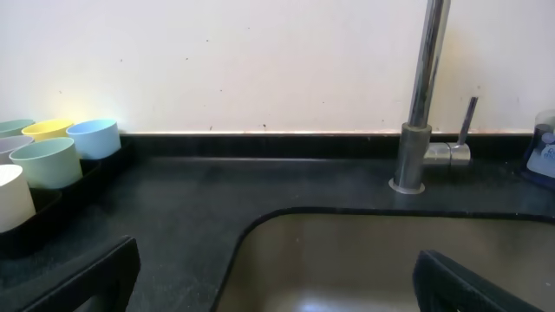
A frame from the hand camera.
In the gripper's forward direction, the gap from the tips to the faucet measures 264 millimeters.
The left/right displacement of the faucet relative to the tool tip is 184 millimeters right.
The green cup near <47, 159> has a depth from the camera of 384 millimeters.
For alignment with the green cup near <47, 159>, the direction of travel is left.
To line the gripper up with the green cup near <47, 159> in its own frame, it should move 317 millimeters left and 106 millimeters down.
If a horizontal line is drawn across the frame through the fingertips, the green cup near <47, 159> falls above it.
